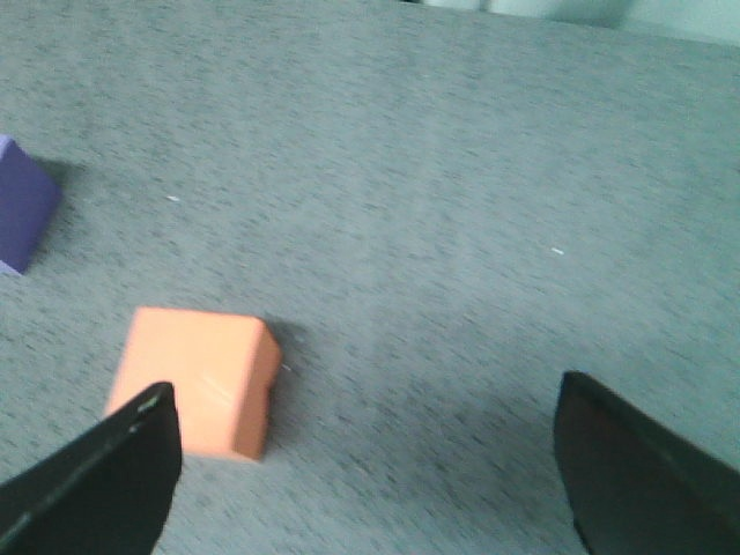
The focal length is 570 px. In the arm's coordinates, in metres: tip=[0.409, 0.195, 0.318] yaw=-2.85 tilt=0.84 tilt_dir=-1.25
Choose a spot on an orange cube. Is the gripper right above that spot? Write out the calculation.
Orange cube: pixel (220, 359)
Spot straight below the gripper: (392, 504)
Offset right in the image ~ -0.076 m
Offset up in the image ~ 0.057 m
Image right, in the arm's axes = (cos(yaw), sin(yaw)) = (cos(-2.85), sin(-2.85)) = (-0.958, -0.287)
Image up, in the arm's axes = (-sin(yaw), cos(yaw)) = (0.287, -0.958)
Move = offset right * image right + offset up * image up = -0.076 * (-0.958, -0.287) + 0.057 * (0.287, -0.958) = (0.089, -0.033) m
Goal = tip + move = (0.409, 0.195) + (0.089, -0.033) = (0.498, 0.162) m
Length of the move = sqrt(0.089**2 + (-0.033)**2) = 0.095 m
Lined up (within 0.02 m)? 0.095 >= 0.02, so no
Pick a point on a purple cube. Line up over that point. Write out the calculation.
Purple cube: pixel (29, 193)
Spot straight below the gripper: (392, 504)
Offset right in the image ~ -0.206 m
Offset up in the image ~ 0.167 m
Image right, in the arm's axes = (cos(yaw), sin(yaw)) = (cos(-2.85), sin(-2.85)) = (-0.958, -0.287)
Image up, in the arm's axes = (-sin(yaw), cos(yaw)) = (0.287, -0.958)
Move = offset right * image right + offset up * image up = -0.206 * (-0.958, -0.287) + 0.167 * (0.287, -0.958) = (0.245, -0.101) m
Goal = tip + move = (0.409, 0.195) + (0.245, -0.101) = (0.654, 0.094) m
Length of the move = sqrt(0.245**2 + (-0.101)**2) = 0.265 m
Lined up before moving (within 0.02 m)? 0.265 >= 0.02, so no
